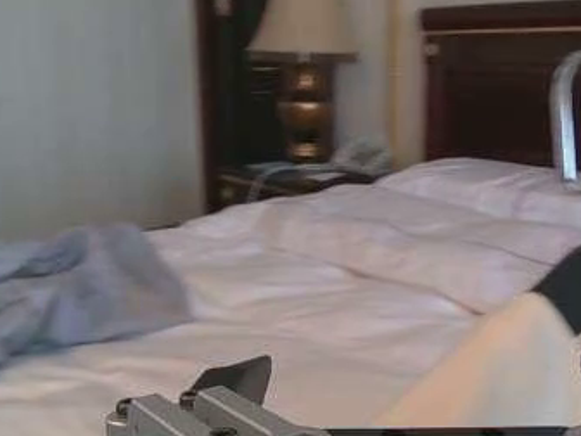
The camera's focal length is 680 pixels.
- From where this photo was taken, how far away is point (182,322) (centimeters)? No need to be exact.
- 110 cm
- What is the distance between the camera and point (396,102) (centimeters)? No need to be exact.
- 260 cm
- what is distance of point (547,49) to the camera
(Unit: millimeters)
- 2003 mm
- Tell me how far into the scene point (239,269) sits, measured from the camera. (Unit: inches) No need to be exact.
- 55 in
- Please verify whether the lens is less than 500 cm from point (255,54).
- Yes
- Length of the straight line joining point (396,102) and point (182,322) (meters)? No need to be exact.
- 1.72 m
